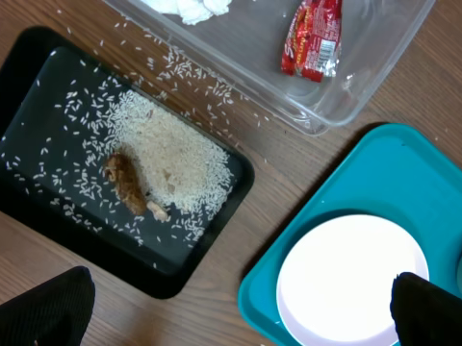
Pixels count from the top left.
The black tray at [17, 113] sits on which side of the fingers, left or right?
For the black tray at [17, 113], it's left.
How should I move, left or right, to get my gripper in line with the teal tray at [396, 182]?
Right!
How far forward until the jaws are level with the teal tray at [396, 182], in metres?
0.266 m or so.
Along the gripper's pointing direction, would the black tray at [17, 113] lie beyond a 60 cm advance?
no
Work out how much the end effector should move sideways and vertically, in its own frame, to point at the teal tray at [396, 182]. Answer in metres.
It's 0.185 m to the right and 0.104 m down in the gripper's frame.
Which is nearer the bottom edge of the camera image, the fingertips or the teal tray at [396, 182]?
The fingertips are nearer the bottom of the camera image than the teal tray at [396, 182].
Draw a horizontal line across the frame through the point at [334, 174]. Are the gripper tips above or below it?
In the frame, the gripper tips are below the point at [334, 174].
